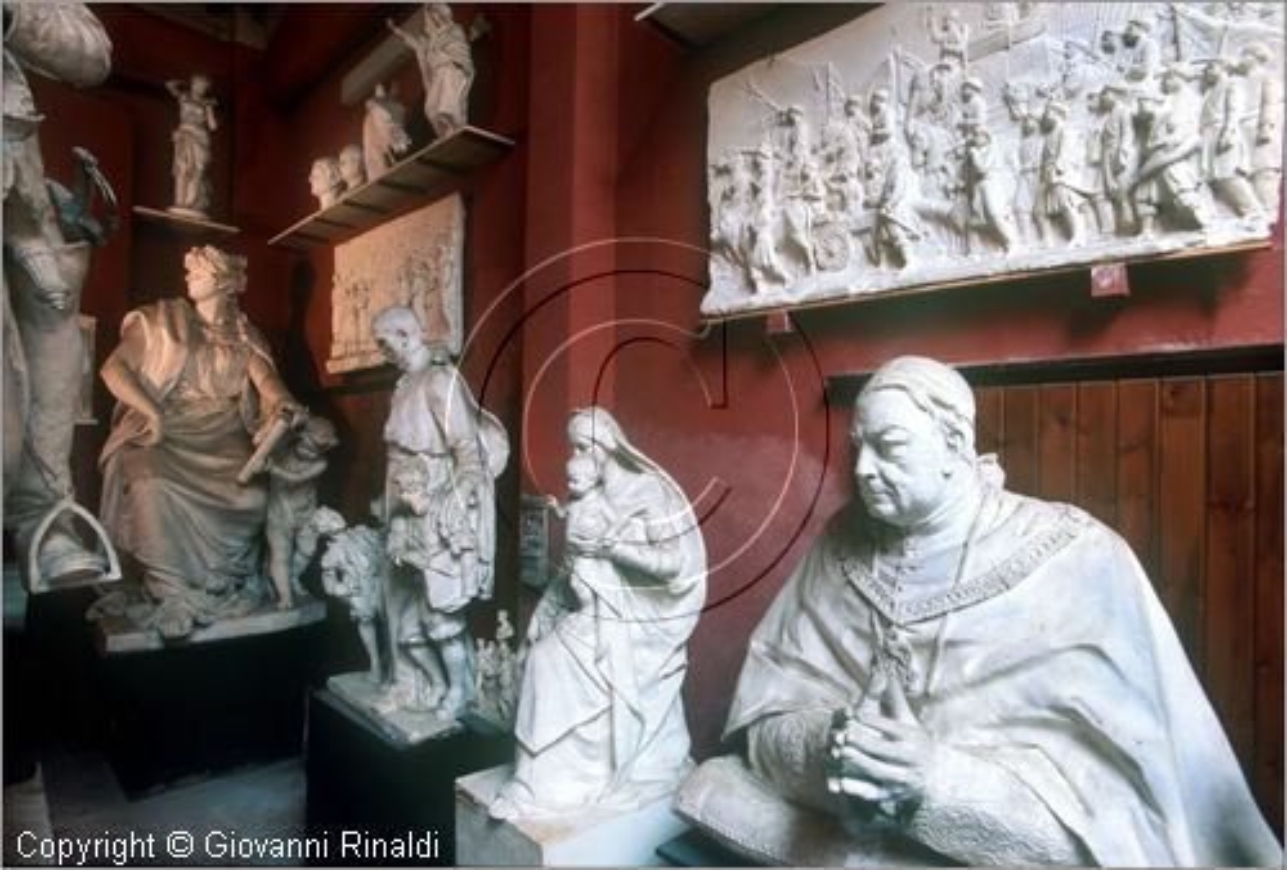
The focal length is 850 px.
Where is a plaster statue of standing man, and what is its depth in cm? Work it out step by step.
Location: (438, 513)
Opposite edges: (413, 312), (444, 714)
Span in the image = sqrt((444 - 413)^2 + (714 - 312)^2) = 403 px
True span: about 94.7 cm
Depth = focal length * true span / span in the image = 850 * 94.7 / 403 = 199.7 cm
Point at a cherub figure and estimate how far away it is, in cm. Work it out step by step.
Location: (294, 503)
Opposite edges: (279, 606), (312, 418)
Span in the image = sqrt((312 - 279)^2 + (606 - 418)^2) = 191 px
True span: about 55.1 cm
Depth = focal length * true span / span in the image = 850 * 55.1 / 191 = 245.2 cm
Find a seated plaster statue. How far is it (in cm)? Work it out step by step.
Location: (608, 639)
Opposite edges: (583, 809), (624, 433)
Span in the image = sqrt((624 - 583)^2 + (809 - 433)^2) = 378 px
True span: about 72.5 cm
Depth = focal length * true span / span in the image = 850 * 72.5 / 378 = 163.0 cm
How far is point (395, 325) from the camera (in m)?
2.008
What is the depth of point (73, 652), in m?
2.277
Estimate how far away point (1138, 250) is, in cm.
135.1
